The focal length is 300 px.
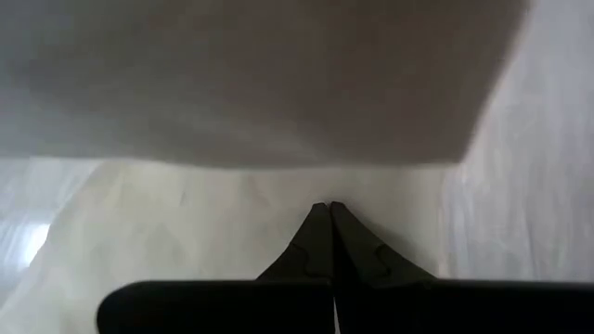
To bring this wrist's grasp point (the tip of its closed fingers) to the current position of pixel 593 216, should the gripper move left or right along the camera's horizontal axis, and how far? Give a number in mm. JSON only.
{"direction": "right", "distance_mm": 78}

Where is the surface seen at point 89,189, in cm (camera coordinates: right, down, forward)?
(-11.2, 1.1, 16.0)

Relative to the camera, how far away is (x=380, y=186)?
0.13 metres

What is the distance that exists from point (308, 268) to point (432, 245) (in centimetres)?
8.0

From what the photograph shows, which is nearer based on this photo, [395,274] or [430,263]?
[395,274]

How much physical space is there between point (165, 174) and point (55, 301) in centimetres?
8.5

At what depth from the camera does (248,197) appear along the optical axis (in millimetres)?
141

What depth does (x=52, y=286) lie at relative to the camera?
15.2 centimetres

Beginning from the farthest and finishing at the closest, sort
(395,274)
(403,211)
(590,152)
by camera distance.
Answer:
1. (403,211)
2. (590,152)
3. (395,274)

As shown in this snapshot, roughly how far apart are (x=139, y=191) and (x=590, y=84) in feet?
0.62

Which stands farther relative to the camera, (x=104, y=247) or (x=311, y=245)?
(x=104, y=247)

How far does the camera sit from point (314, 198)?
136mm

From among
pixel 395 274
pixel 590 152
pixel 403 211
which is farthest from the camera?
pixel 403 211

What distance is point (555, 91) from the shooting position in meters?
0.10

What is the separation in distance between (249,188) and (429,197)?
8.0 centimetres

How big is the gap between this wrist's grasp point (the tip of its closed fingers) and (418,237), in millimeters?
43

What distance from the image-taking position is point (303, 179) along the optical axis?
0.14 metres

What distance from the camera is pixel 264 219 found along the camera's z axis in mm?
137

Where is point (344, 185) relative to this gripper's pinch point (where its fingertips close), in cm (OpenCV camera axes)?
(1.1, -1.1, 2.6)

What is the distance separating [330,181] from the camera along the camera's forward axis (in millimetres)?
138

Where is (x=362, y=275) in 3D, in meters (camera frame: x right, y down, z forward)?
(0.013, 0.022, 0.062)

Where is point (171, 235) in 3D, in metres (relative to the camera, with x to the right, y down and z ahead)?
(-0.061, 0.032, 0.144)

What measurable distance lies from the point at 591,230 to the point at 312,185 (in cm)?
9.6

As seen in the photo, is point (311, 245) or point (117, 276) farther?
point (117, 276)

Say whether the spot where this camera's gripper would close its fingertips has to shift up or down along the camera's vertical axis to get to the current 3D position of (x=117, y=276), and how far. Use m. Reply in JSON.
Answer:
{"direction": "down", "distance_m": 0.035}

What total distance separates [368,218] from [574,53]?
0.298 ft

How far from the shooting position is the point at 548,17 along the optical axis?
10.2 cm
